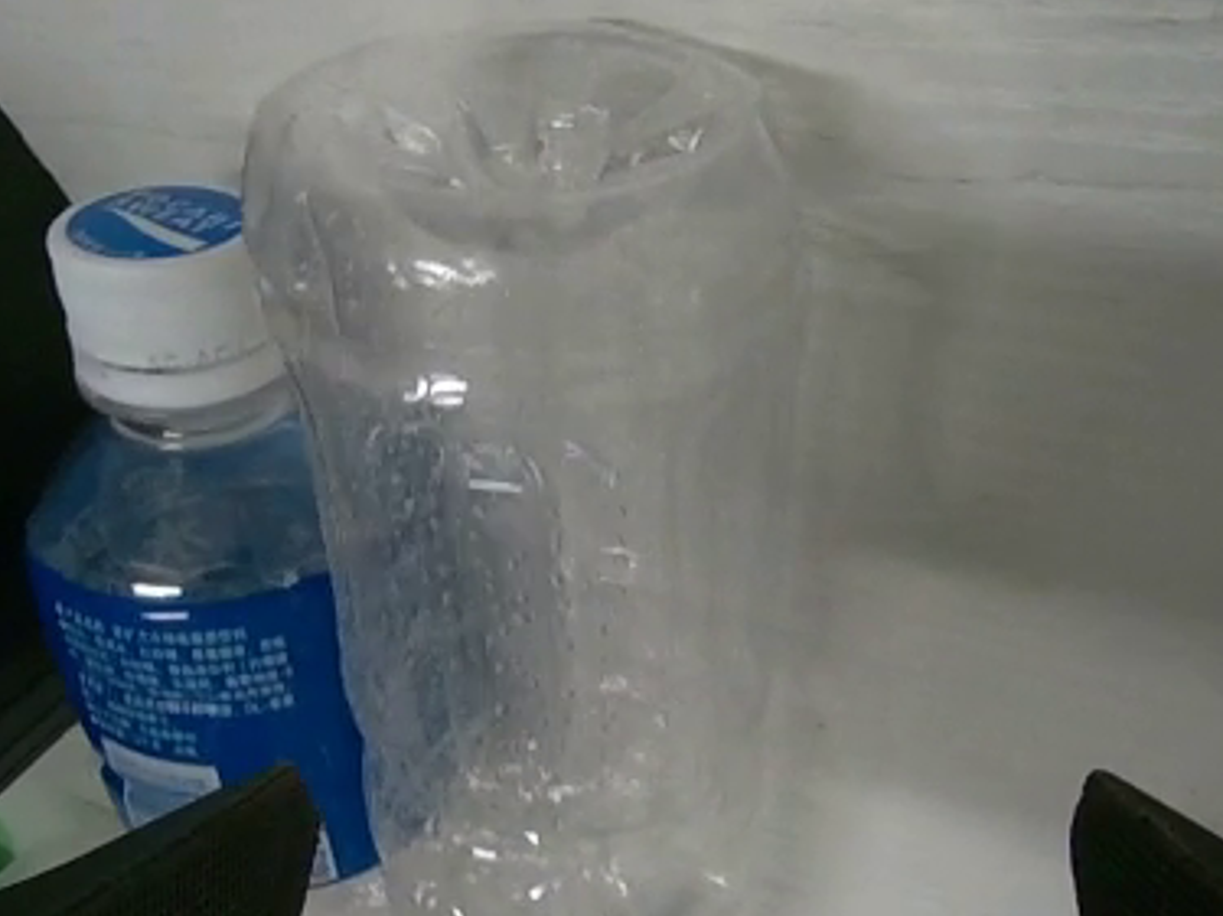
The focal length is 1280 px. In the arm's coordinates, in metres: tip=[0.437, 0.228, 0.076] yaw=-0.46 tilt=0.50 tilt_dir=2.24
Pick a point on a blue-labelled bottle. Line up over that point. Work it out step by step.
Blue-labelled bottle: at (174, 539)
Spot straight below the gripper: (878, 535)
Error right in the image ≈ -0.093 m
Error up in the image ≈ 0.000 m
Image right, in the arm's axes = (cos(yaw), sin(yaw)) = (cos(-0.46), sin(-0.46)) = (0.896, -0.444)
Image up, in the arm's axes = (-sin(yaw), cos(yaw)) = (0.444, 0.896)
Move = error right × image right + error up × image up = -0.093 × (0.896, -0.444) + 0.000 × (0.444, 0.896) = (-0.083, 0.041) m
New position = tip + move = (0.437, 0.228) + (-0.083, 0.041) = (0.354, 0.269) m
Distance to move = √((-0.083)² + 0.041²) = 0.093 m
Lined up to begin with (within 0.02 m)? 0.093 ≥ 0.02, so no
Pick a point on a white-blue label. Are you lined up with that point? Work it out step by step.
White-blue label: at (145, 223)
Spot straight below the gripper: (878, 535)
Error right in the image ≈ -0.100 m
Error up in the image ≈ 0.041 m
Image right, in the arm's axes = (cos(yaw), sin(yaw)) = (cos(-0.46), sin(-0.46)) = (0.896, -0.444)
Image up, in the arm's axes = (-sin(yaw), cos(yaw)) = (0.444, 0.896)
Move = error right × image right + error up × image up = -0.100 × (0.896, -0.444) + 0.041 × (0.444, 0.896) = (-0.071, 0.081) m
New position = tip + move = (0.437, 0.228) + (-0.071, 0.081) = (0.366, 0.309) m
Distance to move = √((-0.071)² + 0.081²) = 0.108 m
Lined up (within 0.02 m)? 0.108 ≥ 0.02, so no
